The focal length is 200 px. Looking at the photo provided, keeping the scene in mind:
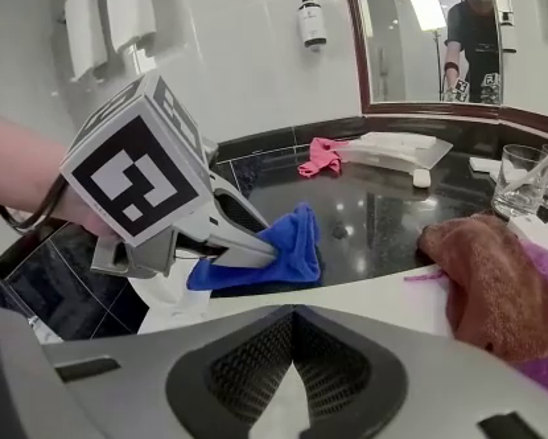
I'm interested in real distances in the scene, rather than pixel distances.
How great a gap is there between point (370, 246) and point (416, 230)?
7.0cm

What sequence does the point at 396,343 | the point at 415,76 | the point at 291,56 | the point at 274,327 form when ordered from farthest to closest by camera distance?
the point at 291,56, the point at 415,76, the point at 274,327, the point at 396,343

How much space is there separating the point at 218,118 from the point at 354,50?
47.6cm

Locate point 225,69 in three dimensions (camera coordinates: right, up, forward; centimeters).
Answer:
(-16.1, 45.4, 51.3)

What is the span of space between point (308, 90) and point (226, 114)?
271mm

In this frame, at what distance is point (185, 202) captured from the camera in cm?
10.9

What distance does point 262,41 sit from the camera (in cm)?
45.9

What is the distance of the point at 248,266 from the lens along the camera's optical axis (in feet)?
0.66

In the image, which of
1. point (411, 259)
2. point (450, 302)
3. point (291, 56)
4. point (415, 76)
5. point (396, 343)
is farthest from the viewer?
point (291, 56)

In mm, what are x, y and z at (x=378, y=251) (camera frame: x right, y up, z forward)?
(125, -41, 220)

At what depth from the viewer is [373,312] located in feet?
0.53

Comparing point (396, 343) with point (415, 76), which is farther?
point (415, 76)

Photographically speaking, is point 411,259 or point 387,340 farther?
point 411,259

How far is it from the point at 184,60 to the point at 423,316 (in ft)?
2.65

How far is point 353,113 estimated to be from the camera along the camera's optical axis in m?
0.55

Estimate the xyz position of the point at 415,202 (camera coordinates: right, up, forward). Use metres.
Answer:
(0.223, 0.024, 0.270)

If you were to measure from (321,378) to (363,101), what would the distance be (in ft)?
2.18

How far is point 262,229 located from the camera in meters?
0.23

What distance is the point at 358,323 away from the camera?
8.4cm

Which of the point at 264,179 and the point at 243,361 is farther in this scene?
the point at 264,179

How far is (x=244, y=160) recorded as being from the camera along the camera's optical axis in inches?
26.57

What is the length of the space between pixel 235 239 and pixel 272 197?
263 mm

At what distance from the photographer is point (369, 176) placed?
0.38 m
